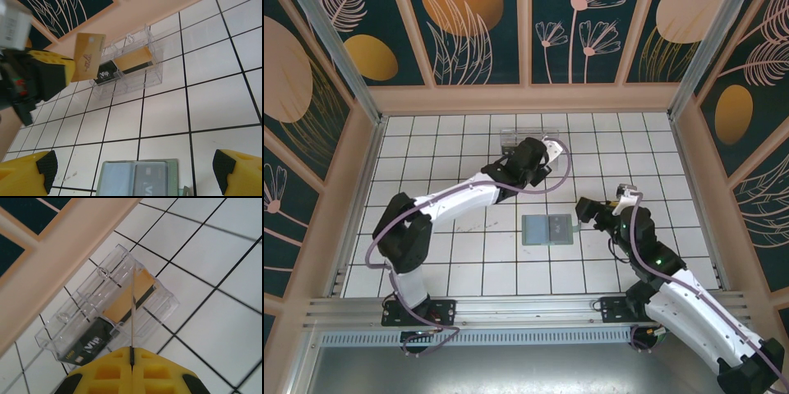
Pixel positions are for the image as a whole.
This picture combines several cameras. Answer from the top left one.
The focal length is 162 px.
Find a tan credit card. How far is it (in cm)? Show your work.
Pixel: (88, 57)
Endpoints: (85, 80), (91, 33)
Size in pixels = √((91 − 85)² + (80 − 33)²) = 47 px
Real size ≈ 7.5 cm
Depth = focal length × real size ÷ size in pixels = 162 × 7.5 ÷ 47 = 25.9 cm
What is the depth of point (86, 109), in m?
0.482
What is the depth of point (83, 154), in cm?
38.7
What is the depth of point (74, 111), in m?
0.516
